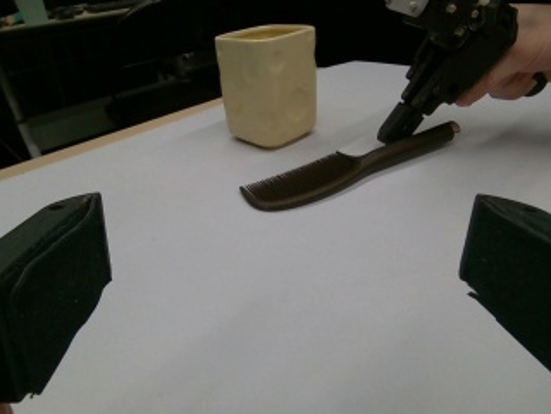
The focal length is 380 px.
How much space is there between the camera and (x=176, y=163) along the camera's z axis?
0.390 metres

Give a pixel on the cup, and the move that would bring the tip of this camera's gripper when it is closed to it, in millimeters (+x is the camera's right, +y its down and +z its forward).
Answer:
(267, 81), offset (-12, -122, 247)

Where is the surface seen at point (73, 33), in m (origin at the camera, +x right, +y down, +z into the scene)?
(-0.538, -0.460, 0.963)

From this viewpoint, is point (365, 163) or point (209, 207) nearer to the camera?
point (209, 207)

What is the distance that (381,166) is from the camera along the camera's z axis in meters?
0.342

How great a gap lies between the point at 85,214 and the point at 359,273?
7.19 inches

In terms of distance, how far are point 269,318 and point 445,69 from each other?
0.254 metres

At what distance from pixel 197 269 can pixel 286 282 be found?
0.061 metres

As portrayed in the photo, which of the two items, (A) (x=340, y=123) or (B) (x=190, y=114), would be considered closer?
(A) (x=340, y=123)

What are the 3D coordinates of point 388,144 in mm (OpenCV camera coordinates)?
(109, -61, 367)

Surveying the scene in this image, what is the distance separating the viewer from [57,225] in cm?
7.6

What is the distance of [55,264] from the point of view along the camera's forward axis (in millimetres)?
72

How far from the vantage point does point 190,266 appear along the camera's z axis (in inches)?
9.86

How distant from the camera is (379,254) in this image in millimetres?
250

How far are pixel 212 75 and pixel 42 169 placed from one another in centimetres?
121.1

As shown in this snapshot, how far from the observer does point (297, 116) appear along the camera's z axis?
1.288 feet

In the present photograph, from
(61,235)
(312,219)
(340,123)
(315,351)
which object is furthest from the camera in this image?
(340,123)

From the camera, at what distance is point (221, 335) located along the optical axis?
0.201 m
